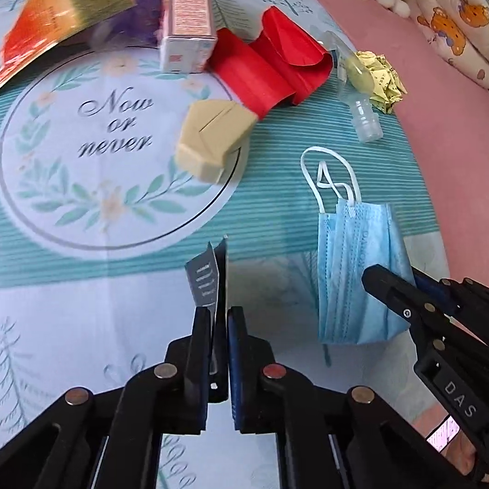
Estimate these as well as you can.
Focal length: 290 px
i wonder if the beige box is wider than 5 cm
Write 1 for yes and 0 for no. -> 0
